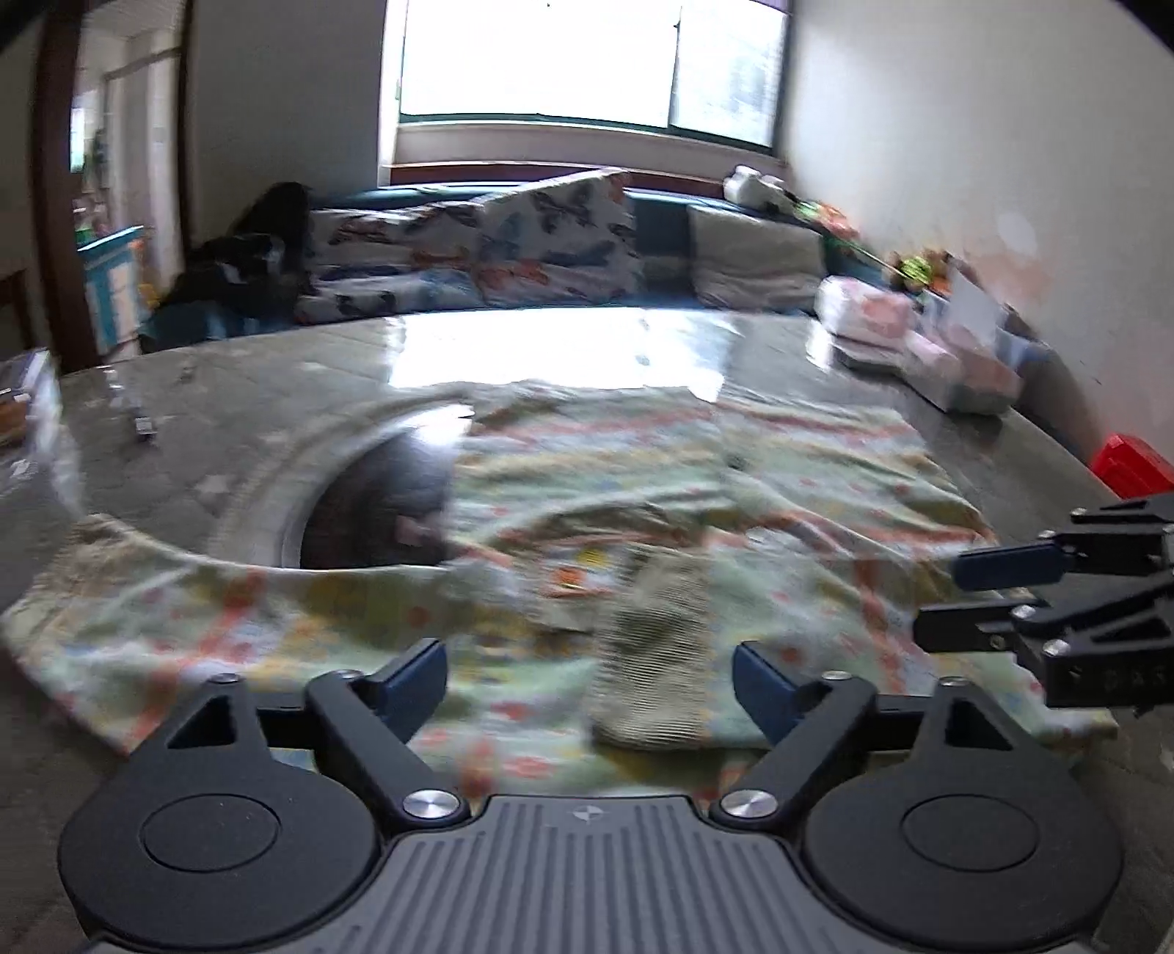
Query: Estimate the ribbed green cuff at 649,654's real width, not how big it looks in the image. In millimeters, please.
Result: about 44 mm
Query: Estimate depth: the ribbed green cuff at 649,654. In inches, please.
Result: about 7.7 in
